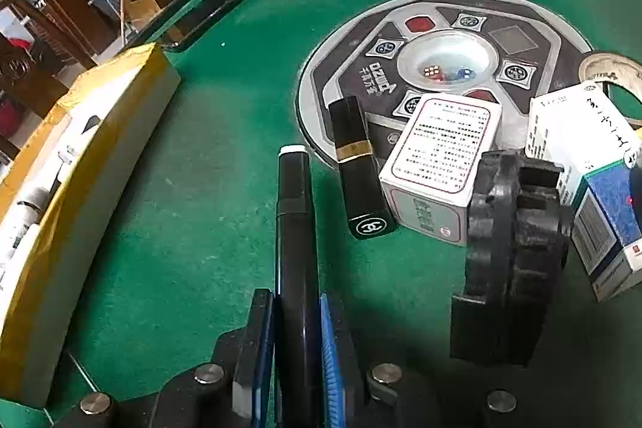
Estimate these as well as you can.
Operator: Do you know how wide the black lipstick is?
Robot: Approximately 17 millimeters.
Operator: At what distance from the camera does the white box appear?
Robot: I'd estimate 124 millimeters.
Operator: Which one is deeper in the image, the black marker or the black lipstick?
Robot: The black lipstick, I'd say.
